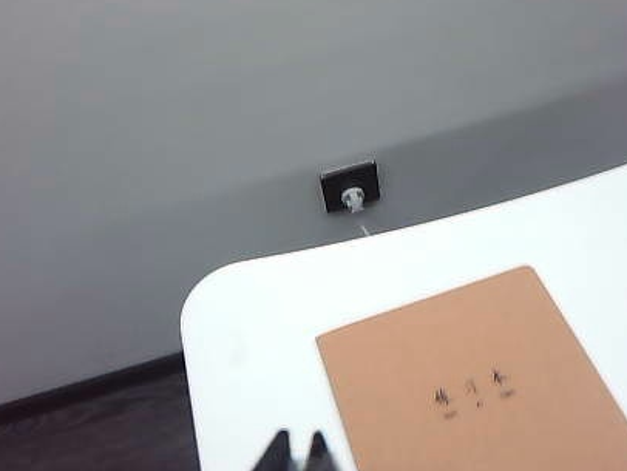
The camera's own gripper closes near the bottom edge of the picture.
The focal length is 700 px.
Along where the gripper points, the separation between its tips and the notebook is 30 centimeters.
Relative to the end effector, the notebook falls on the right.
